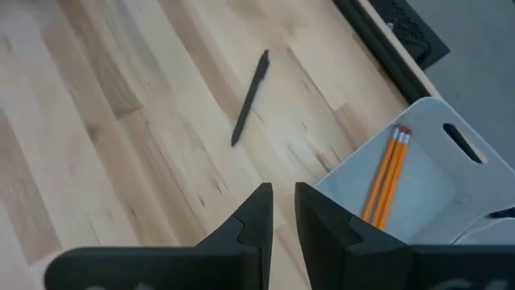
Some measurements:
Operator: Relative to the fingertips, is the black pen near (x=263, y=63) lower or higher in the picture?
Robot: Higher
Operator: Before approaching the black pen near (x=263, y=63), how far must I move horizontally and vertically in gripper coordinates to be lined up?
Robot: Left 0.4 cm, then up 3.6 cm
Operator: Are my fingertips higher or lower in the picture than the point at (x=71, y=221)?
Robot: Higher
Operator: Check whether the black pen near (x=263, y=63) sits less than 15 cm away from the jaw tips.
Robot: No
